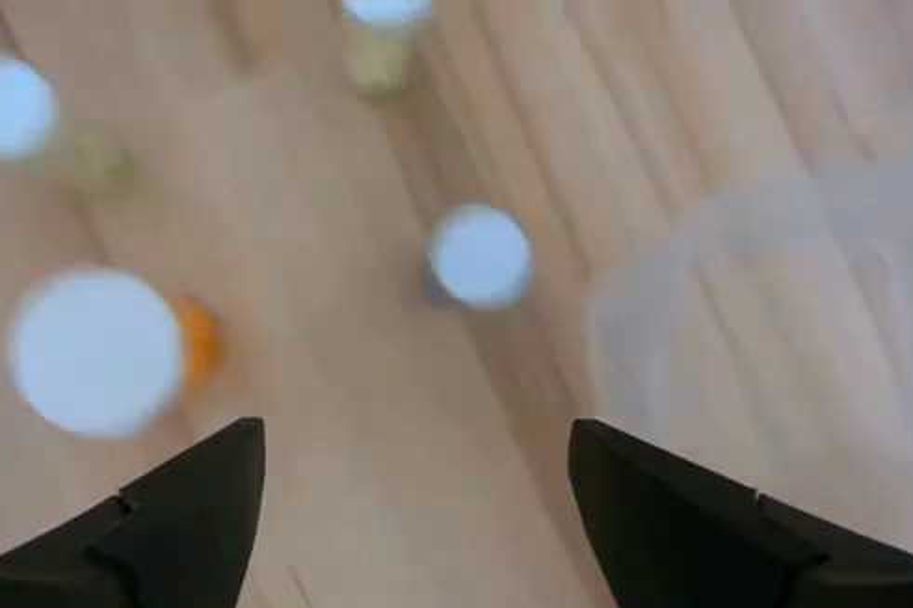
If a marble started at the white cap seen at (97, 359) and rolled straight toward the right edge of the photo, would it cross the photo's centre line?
Yes
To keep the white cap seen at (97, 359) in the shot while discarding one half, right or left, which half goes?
Right
